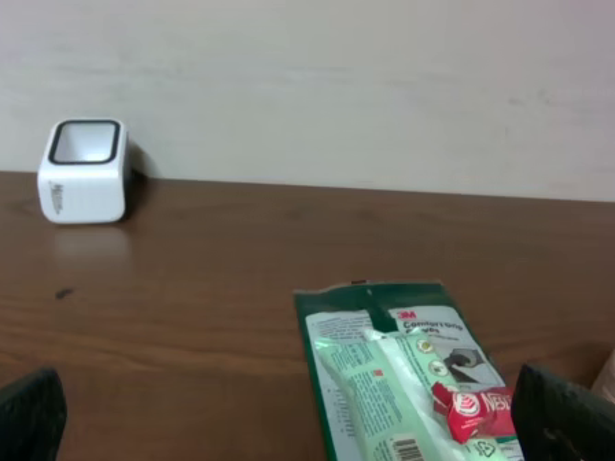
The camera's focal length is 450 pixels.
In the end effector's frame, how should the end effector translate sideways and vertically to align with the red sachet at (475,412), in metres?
right 0.102 m / down 0.106 m
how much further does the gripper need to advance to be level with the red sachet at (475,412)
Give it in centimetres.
10.4 cm
